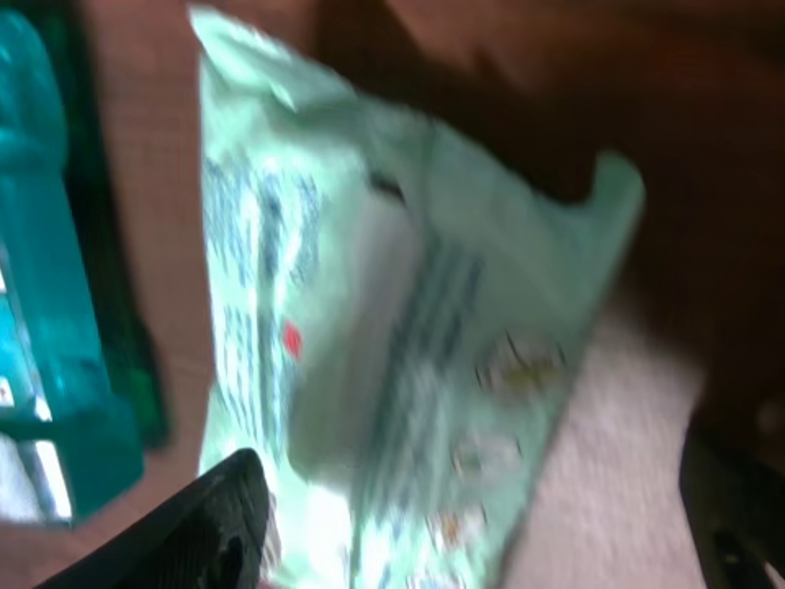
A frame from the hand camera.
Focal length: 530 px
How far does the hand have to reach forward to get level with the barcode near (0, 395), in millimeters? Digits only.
39

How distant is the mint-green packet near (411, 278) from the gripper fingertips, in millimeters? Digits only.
39

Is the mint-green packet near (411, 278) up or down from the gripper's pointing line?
up

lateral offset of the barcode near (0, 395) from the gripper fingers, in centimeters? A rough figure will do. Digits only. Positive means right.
-12

